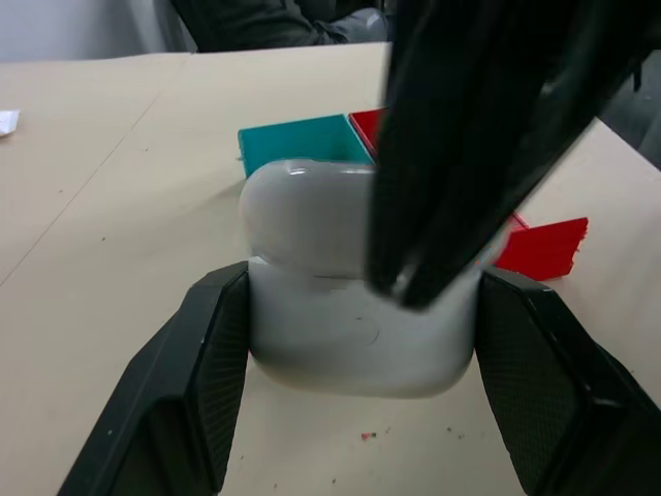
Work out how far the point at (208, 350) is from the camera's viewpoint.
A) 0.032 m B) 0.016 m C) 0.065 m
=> C)
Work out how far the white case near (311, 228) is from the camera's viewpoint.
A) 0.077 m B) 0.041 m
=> A)
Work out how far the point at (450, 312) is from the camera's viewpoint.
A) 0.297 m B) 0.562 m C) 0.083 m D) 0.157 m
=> C)
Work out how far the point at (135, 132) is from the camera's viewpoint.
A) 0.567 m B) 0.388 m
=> B)
